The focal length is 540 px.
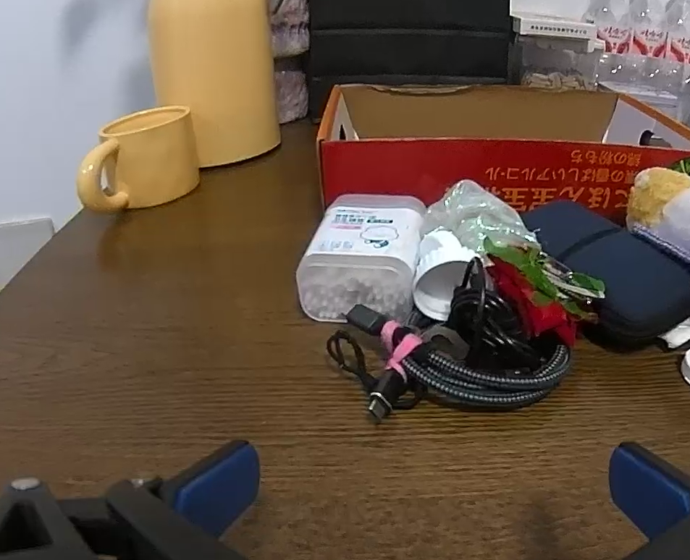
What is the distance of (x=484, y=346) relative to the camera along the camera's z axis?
24.0 cm

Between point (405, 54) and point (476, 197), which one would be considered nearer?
point (476, 197)

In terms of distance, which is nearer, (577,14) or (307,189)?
(307,189)

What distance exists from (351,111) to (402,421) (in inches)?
16.39

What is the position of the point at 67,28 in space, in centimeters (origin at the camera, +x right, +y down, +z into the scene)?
(-48.6, -42.6, 75.3)

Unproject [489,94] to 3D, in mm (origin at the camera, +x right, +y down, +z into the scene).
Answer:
(153, -207, 553)

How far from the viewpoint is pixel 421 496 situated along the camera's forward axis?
198mm

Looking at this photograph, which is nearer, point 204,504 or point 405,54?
point 204,504

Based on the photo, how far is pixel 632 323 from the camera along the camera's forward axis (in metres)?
0.24

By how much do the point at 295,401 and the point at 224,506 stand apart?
5.10 inches

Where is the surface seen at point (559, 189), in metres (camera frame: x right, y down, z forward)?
(0.157, -0.069, 0.373)

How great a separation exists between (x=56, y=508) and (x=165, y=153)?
437 millimetres

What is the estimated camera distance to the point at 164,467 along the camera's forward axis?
0.724 feet

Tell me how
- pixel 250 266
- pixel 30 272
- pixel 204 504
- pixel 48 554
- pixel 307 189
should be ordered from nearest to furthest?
pixel 48 554, pixel 204 504, pixel 250 266, pixel 30 272, pixel 307 189

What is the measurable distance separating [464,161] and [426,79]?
341 mm

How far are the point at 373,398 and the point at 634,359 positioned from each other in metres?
0.14

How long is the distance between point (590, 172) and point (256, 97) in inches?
14.06

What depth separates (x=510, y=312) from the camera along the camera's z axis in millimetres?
235

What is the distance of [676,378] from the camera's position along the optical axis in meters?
0.24

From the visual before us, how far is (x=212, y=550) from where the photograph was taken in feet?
0.24

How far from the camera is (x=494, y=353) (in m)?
0.24

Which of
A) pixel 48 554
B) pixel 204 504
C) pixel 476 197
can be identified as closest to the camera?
pixel 48 554

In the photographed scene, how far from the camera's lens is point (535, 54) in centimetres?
61.6
